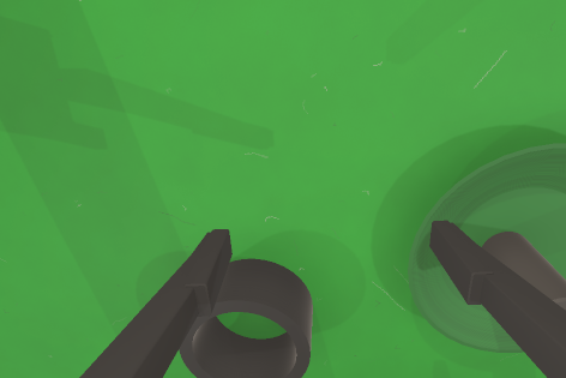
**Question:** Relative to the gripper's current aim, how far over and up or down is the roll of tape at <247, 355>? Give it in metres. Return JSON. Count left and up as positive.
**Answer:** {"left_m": 0.061, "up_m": -0.160}

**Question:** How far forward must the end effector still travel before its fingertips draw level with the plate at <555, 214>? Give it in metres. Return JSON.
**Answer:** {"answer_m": 0.081}

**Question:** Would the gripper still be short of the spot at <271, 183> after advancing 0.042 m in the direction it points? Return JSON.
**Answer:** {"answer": true}

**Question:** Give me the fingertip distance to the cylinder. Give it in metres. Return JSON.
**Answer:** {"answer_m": 0.141}

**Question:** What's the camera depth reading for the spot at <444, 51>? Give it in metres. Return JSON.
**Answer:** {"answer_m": 0.212}

